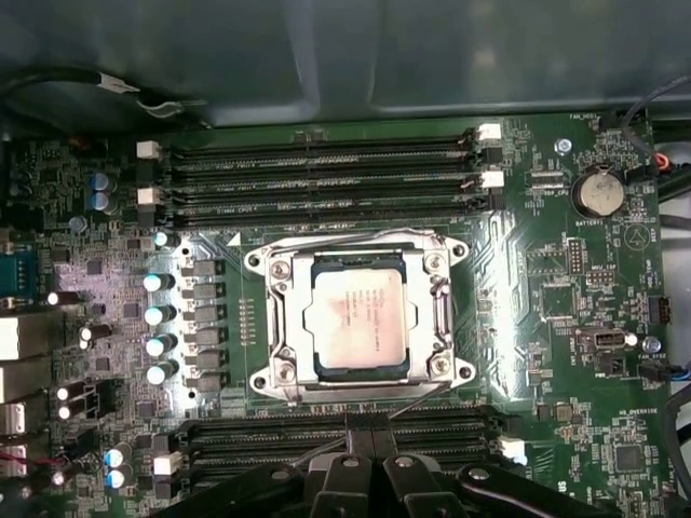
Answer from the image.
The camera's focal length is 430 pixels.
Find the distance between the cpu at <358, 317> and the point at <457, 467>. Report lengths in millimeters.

80

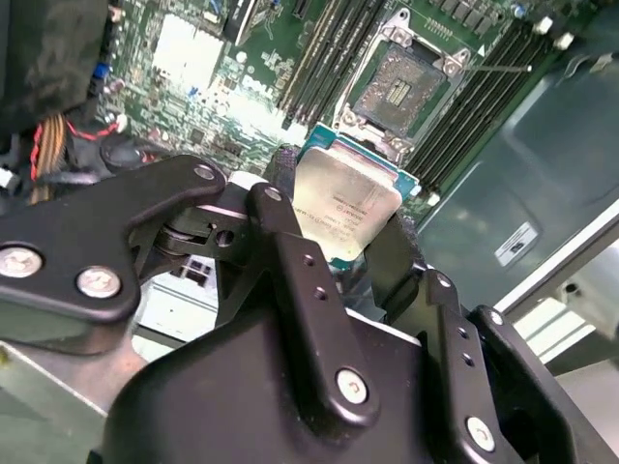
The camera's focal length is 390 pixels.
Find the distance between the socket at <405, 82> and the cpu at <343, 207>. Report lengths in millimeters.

199

